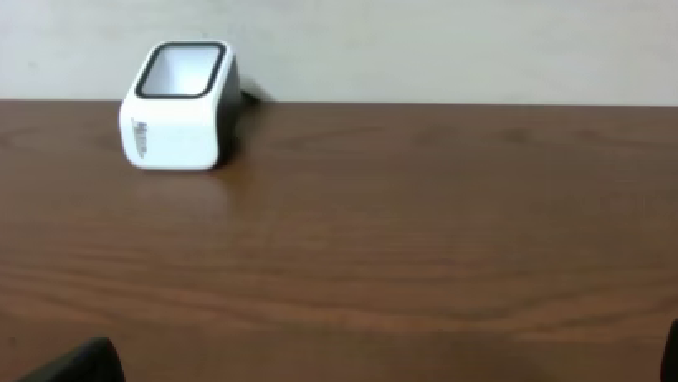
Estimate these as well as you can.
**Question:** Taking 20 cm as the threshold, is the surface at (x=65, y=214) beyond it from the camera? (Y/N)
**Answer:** Y

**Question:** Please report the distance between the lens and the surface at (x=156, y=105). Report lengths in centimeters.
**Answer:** 47.7 cm, roughly.

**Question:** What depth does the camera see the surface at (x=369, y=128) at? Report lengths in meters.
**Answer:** Looks like 0.555 m.

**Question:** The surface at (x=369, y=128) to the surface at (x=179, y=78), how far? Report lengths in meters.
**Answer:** 0.189 m

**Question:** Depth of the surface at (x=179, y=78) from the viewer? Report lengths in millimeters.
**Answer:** Maybe 503 mm.

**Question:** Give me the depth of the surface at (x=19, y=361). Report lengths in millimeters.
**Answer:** Around 321 mm.

